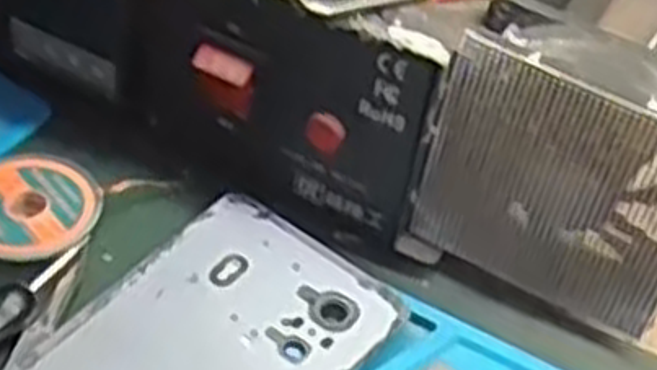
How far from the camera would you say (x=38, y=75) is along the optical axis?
0.395m

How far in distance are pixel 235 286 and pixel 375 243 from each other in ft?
0.160

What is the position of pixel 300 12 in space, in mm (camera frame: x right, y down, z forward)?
(-8, -47, 325)

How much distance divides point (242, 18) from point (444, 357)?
0.116 metres

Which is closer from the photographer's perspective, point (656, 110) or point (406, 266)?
point (656, 110)

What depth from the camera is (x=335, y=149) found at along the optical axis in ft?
1.155

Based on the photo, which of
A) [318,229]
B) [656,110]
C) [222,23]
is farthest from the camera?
[318,229]

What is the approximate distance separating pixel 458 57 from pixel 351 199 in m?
0.063

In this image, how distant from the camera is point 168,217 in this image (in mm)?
382

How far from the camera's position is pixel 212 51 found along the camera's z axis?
35.0 cm

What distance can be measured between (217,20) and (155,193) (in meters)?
0.068

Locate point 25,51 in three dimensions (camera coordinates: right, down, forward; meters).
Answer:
(-0.100, -0.044, 0.387)

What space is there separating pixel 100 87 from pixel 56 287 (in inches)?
2.71

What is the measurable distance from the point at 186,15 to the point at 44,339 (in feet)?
0.340

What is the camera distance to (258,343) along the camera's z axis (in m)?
0.340

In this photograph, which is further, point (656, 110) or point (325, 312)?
point (325, 312)

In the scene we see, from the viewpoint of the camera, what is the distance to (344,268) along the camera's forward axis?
1.192 feet

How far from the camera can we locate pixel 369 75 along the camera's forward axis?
0.332 m

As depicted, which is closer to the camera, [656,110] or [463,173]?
[656,110]

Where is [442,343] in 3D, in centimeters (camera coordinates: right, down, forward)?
(3.4, 4.7, 35.2)

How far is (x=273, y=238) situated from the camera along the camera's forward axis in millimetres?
368

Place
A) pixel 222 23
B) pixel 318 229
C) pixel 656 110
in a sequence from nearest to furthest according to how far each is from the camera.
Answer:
pixel 656 110, pixel 222 23, pixel 318 229

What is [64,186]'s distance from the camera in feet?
1.214
